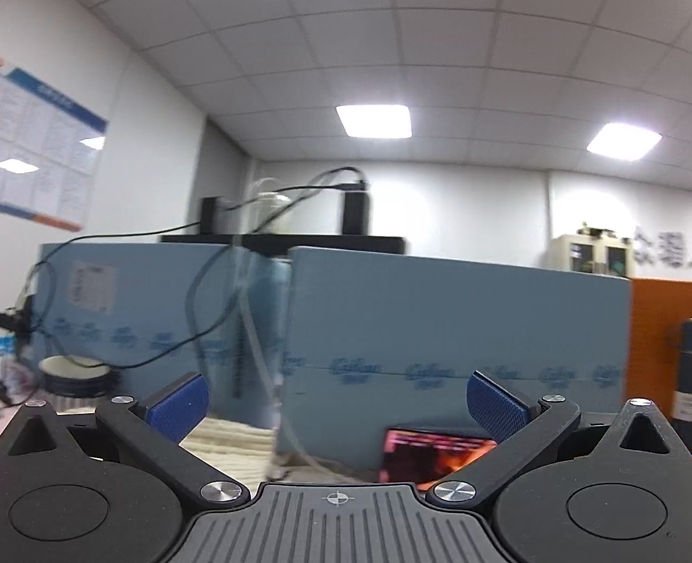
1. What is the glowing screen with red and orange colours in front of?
A blue panel
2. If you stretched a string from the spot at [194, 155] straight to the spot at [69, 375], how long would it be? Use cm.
322.6 centimeters
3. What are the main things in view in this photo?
Blue partition panels, black cables, a lit screen, ceiling lights, a wall poster, a cabinet and the gripper's two fingers.
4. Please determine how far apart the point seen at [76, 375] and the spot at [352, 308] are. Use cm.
38.9 centimeters
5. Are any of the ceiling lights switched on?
Yes, there are bright lights on in the ceiling.
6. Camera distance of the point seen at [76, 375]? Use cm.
44.7 centimeters
